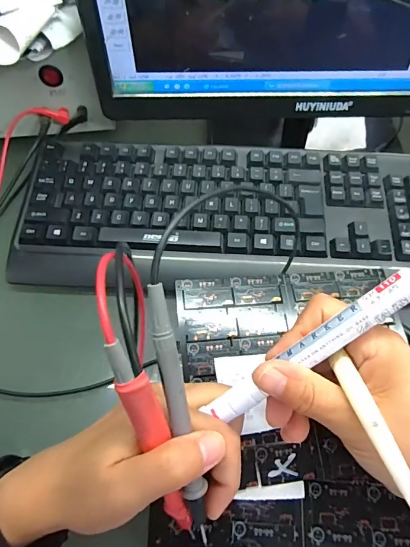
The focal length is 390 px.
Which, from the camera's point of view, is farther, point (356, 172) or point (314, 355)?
point (356, 172)

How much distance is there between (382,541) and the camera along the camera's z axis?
0.224 meters

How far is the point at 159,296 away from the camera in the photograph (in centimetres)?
17.4

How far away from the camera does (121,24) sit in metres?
0.339

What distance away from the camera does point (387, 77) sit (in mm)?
367

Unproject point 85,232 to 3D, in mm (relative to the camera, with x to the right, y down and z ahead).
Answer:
(-110, -38, 365)

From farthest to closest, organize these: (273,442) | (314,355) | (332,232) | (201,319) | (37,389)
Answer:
(332,232) > (37,389) > (201,319) > (273,442) > (314,355)

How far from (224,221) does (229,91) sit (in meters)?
0.129

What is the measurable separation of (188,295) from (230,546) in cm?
15.8

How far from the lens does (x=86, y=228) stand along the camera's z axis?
366 mm

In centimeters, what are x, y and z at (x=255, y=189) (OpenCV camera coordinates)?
(5.0, -8.1, 37.7)

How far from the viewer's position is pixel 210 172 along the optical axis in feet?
1.272

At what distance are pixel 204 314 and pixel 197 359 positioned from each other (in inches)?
1.31

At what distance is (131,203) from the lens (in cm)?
37.6

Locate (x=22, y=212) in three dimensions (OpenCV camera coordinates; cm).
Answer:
(-17.1, -5.7, 37.6)

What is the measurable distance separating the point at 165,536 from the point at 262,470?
0.225ft

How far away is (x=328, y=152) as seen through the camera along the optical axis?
15.63 inches

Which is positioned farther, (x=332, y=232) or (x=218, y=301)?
(x=332, y=232)

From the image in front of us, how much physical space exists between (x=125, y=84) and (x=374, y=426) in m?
0.358

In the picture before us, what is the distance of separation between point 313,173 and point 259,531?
0.309m

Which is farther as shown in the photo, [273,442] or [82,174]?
[82,174]

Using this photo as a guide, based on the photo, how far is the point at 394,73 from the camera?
0.364 m

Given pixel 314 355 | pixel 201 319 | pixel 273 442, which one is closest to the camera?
pixel 314 355
